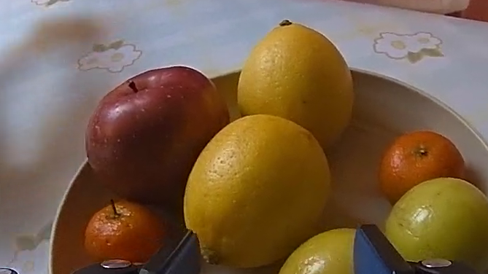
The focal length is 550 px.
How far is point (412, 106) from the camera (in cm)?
26.3
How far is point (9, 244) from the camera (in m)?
0.25
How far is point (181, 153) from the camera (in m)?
0.22
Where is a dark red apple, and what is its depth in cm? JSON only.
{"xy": [153, 131], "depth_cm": 21.8}
